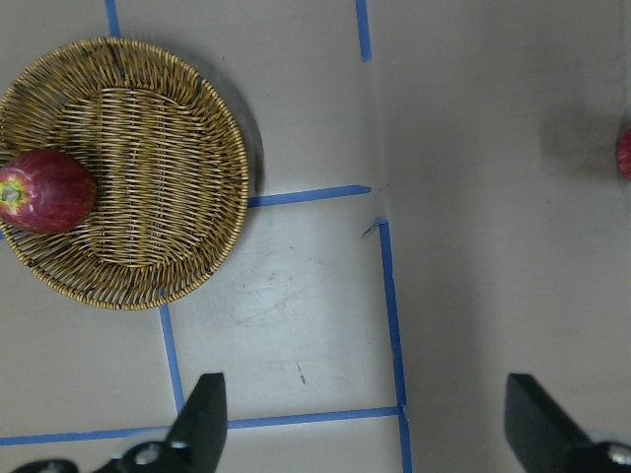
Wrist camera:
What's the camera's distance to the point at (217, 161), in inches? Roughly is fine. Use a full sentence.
The camera sees the point at (217, 161) at a depth of 18 in.
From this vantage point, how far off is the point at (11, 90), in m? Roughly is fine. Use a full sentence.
The z-distance from the camera to the point at (11, 90) is 0.42 m.
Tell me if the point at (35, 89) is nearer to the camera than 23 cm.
nope
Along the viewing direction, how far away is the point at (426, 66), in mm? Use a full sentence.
The distance between the lens and the point at (426, 66) is 435 mm.
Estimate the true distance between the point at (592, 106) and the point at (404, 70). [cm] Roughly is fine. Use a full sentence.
The point at (592, 106) and the point at (404, 70) sit about 18 cm from each other.
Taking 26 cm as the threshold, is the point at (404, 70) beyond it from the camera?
yep
